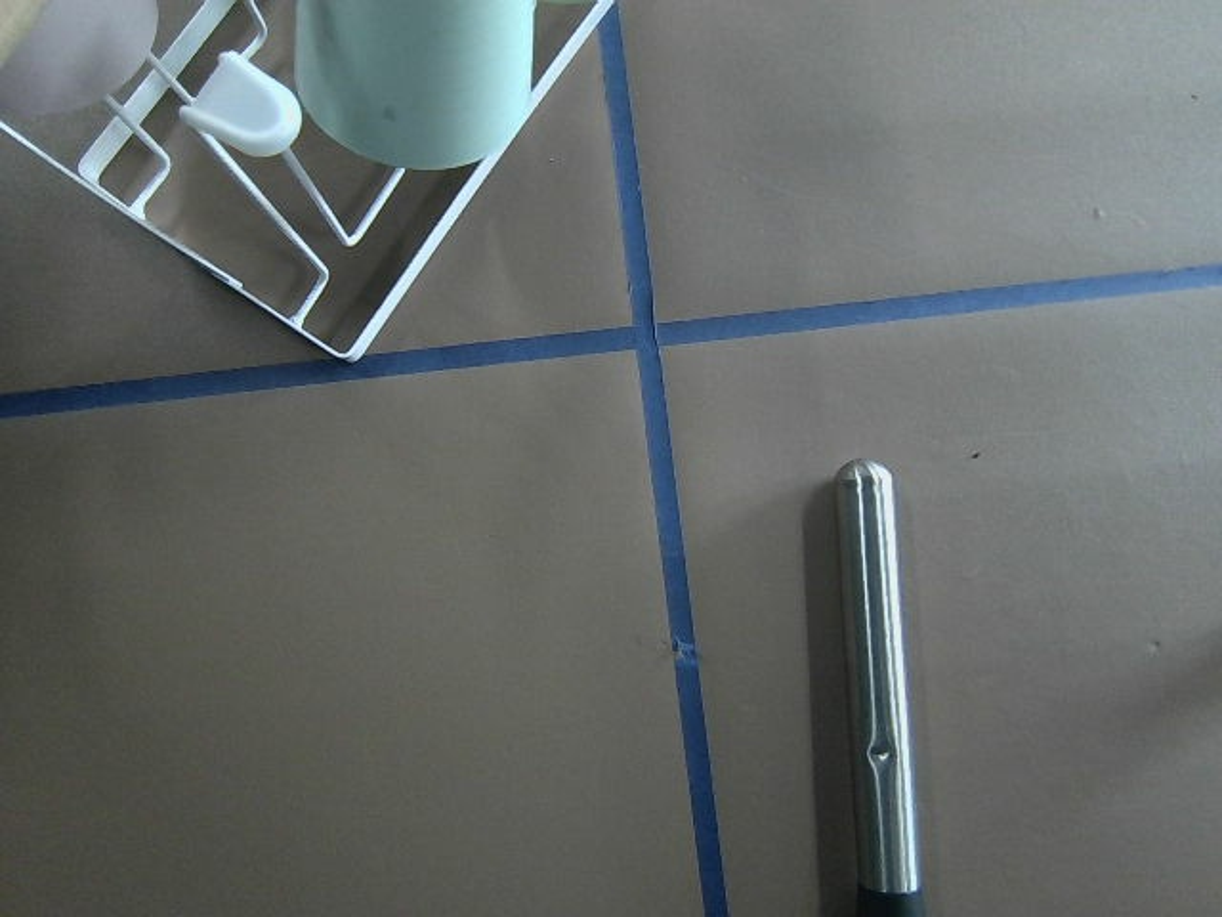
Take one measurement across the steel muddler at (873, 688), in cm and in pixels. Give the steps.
Real span ≈ 2.2 cm
Edge pixels: (852, 690), (908, 687)
Span in the image = sqrt((908 - 852)^2 + (690 - 687)^2) = 56 px
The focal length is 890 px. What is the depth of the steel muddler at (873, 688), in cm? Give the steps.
Depth = focal length * real span / span in the image = 890 * 2.2 / 56 = 35.0 cm
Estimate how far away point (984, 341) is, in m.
0.385
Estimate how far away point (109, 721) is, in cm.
35.5
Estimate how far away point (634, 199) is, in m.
0.377
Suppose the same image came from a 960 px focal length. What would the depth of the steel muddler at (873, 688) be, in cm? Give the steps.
Depth = focal length * real span / span in the image = 960 * 2.2 / 56 = 37.7 cm
